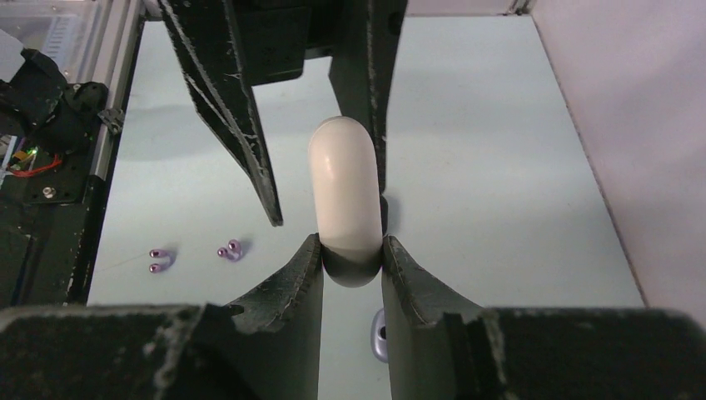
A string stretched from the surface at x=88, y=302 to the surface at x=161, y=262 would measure 3.6 in.
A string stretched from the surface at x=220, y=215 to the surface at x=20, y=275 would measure 9.5 in.
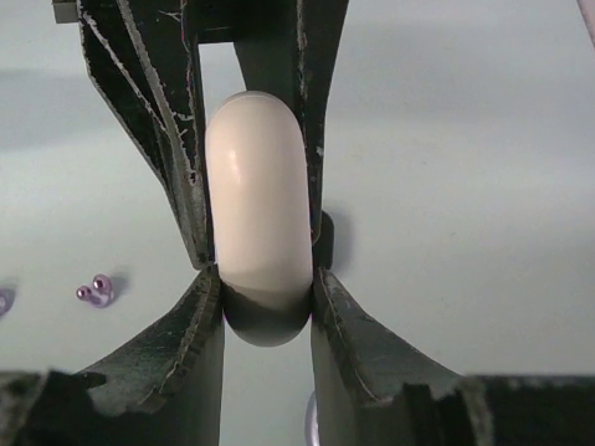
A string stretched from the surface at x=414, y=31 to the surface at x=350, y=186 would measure 8.4 in.
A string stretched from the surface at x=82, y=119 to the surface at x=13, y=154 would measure 2.9 in.
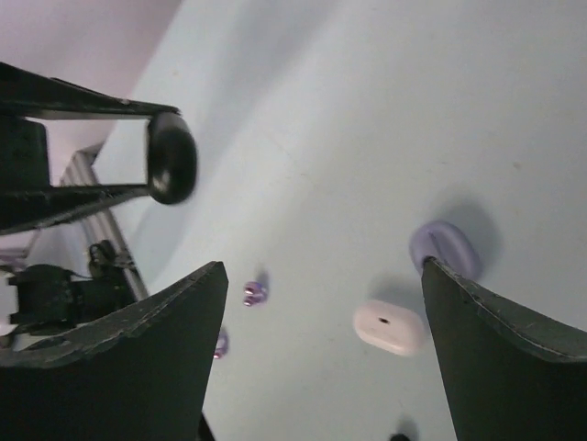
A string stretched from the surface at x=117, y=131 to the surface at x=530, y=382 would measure 28.9 in.
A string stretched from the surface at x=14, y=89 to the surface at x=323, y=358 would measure 13.0 in.
